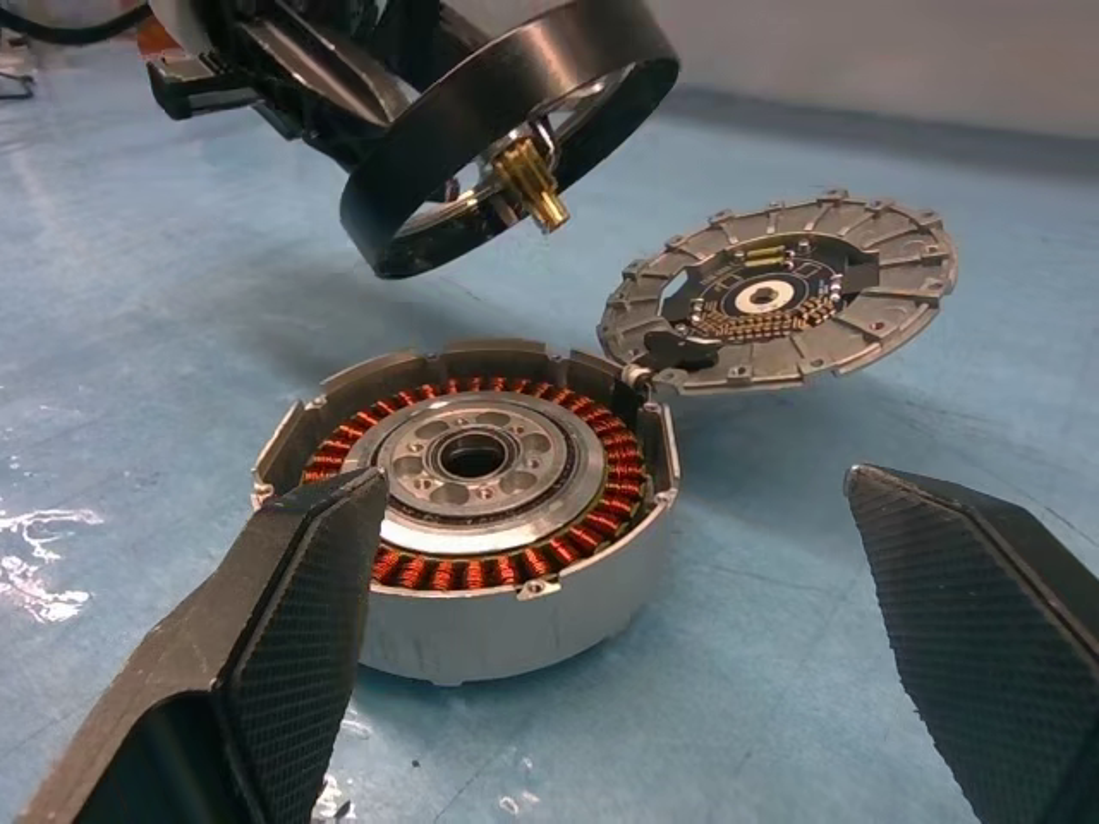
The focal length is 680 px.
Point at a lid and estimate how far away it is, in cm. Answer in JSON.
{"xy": [768, 299], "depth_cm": 19.4}
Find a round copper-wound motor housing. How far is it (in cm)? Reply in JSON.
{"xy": [533, 467], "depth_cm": 15.9}
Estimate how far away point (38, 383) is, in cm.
24.5
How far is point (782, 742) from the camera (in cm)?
13.0
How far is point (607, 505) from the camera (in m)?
0.15
